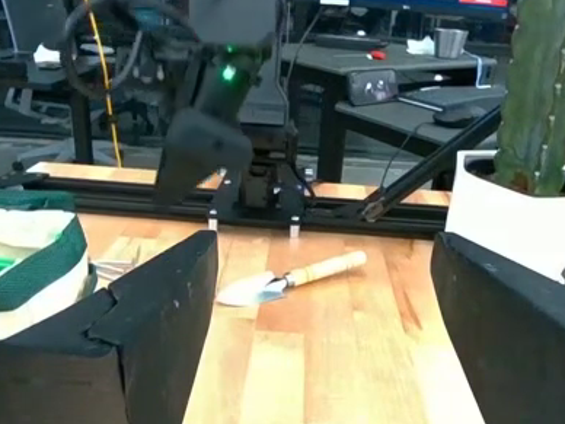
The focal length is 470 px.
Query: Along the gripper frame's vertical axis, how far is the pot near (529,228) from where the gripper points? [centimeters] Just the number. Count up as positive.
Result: -15
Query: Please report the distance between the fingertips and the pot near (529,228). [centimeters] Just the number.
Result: 40
